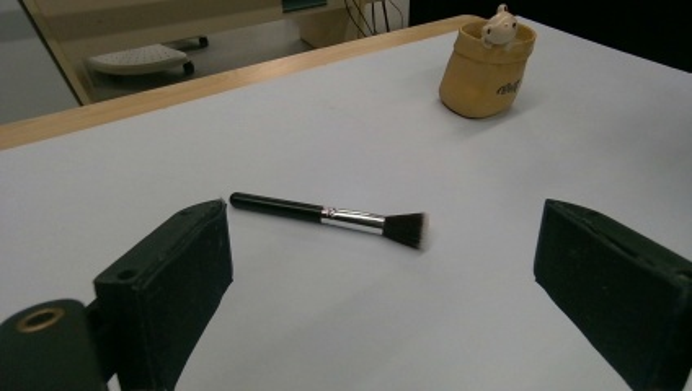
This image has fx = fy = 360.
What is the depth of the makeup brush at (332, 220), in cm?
26.4
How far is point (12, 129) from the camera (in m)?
0.380
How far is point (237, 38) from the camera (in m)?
2.112
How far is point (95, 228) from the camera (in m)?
0.257
